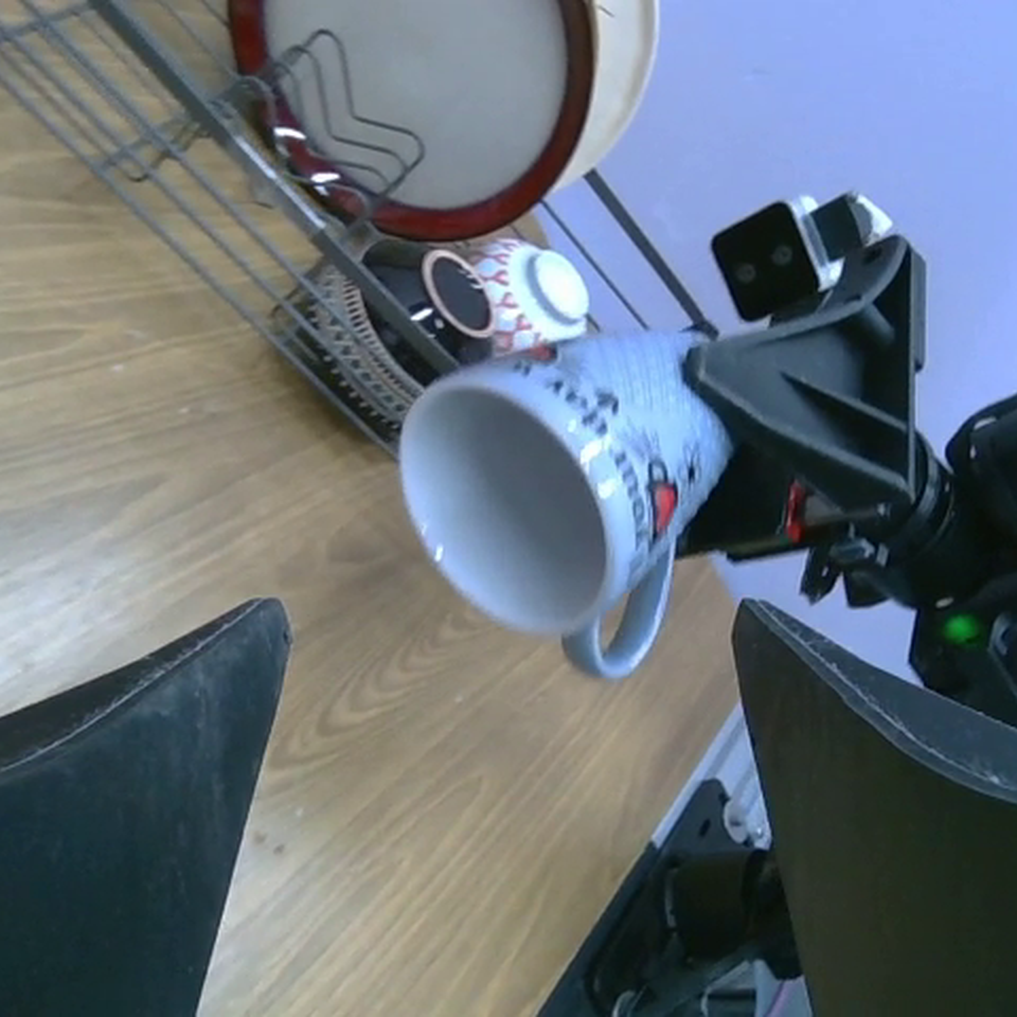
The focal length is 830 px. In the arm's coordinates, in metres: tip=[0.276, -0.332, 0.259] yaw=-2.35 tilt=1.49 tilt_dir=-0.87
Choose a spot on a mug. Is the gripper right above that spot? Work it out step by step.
Mug: pixel (560, 465)
Spot straight below the gripper: (26, 827)
Error right in the picture ≈ 0.023 m
Error up in the picture ≈ 0.052 m
Picture right, in the arm's axes = (cos(yaw), sin(yaw)) = (cos(-2.35), sin(-2.35)) = (-0.703, -0.711)
Picture up, in the arm's axes = (-sin(yaw), cos(yaw)) = (0.711, -0.703)
Move = error right × picture right + error up × picture up = 0.023 × (-0.703, -0.711) + 0.052 × (0.711, -0.703) = (0.021, -0.053) m
Goal = tip + move = (0.276, -0.332) + (0.021, -0.053) = (0.297, -0.385) m
Distance to move = √(0.021² + (-0.053)²) = 0.057 m
Lined up (within 0.02 m)? 0.057 ≥ 0.02, so no
